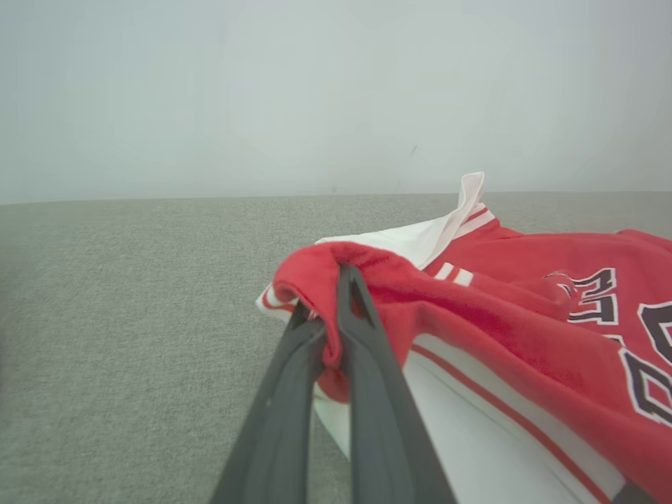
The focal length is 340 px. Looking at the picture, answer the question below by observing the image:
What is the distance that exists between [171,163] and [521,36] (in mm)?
502

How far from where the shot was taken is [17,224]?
0.27 meters

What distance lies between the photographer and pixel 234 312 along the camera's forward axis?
0.21m

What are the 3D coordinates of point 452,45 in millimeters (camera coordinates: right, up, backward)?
(151, 269, -450)

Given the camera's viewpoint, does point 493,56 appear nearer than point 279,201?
No

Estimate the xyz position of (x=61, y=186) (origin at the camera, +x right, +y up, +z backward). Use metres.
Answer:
(-0.370, 0.089, -0.441)

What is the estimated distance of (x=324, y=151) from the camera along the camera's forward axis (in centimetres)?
49.4

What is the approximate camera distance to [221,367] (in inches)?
6.95

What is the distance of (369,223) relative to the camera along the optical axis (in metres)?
0.32

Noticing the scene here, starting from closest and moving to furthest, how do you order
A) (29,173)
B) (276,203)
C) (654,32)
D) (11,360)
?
(11,360) < (276,203) < (29,173) < (654,32)

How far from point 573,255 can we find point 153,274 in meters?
0.31

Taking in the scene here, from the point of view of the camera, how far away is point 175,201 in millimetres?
329

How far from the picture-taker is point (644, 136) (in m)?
0.59

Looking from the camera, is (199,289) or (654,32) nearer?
(199,289)

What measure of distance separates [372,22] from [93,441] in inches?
18.94

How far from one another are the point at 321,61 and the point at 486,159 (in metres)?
0.30

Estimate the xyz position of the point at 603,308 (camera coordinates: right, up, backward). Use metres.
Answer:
(0.177, -0.037, -0.223)

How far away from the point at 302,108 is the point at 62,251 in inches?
12.87

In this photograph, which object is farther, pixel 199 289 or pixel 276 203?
pixel 276 203

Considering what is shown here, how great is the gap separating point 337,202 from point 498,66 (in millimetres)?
326

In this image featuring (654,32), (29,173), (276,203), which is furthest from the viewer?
(654,32)

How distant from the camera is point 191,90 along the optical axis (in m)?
0.41

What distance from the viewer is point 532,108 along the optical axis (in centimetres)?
52.4
